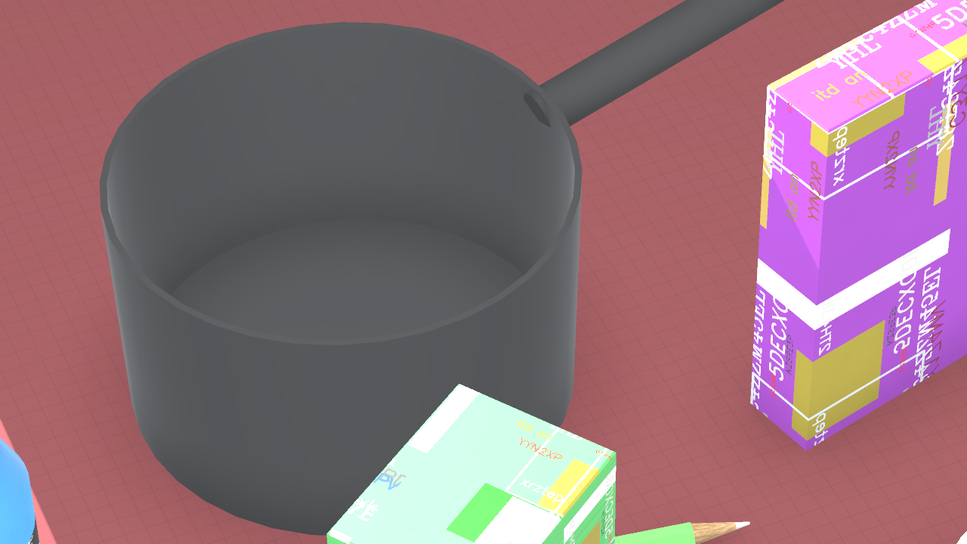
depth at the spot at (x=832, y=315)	143 centimetres
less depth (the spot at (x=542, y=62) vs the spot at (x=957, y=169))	The spot at (x=957, y=169)
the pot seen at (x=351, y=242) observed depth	157 centimetres
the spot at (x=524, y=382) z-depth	143 centimetres
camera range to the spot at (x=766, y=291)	144 centimetres
